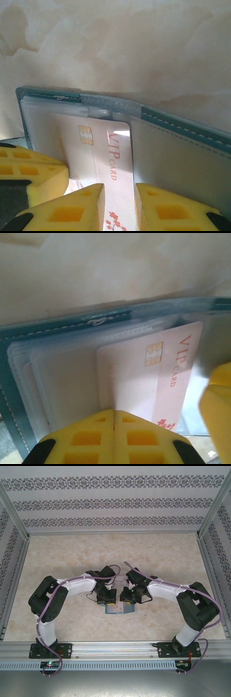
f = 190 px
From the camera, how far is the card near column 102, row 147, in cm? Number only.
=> 10.5
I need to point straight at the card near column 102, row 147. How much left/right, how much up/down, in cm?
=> left: 1.0, up: 1.3
